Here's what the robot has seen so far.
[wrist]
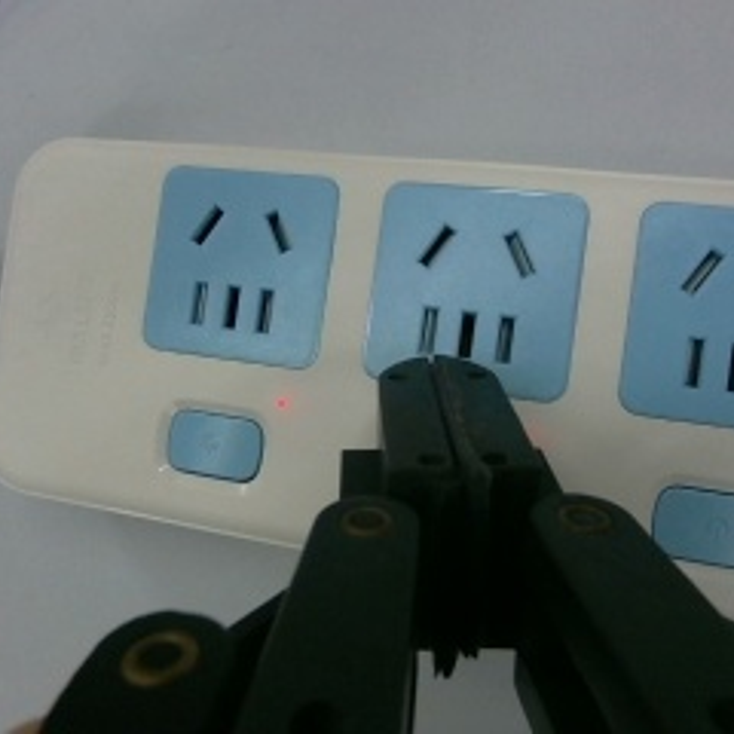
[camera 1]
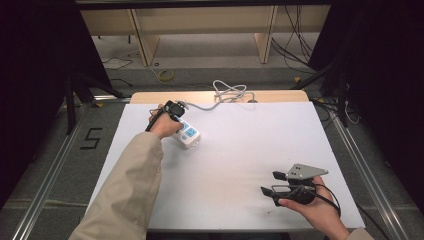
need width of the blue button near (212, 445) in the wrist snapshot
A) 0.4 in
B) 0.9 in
A) 0.4 in

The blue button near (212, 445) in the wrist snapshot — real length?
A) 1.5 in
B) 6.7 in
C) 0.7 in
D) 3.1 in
C) 0.7 in

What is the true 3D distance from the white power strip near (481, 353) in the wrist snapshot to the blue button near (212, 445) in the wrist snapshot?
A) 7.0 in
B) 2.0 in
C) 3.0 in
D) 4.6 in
B) 2.0 in

